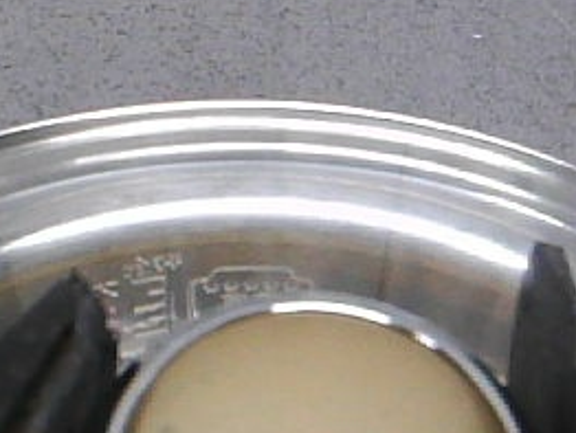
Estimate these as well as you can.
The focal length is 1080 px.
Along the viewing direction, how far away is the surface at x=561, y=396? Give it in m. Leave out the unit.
0.106
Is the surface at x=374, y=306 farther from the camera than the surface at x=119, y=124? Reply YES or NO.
NO
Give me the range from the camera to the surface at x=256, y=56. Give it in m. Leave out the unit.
0.454
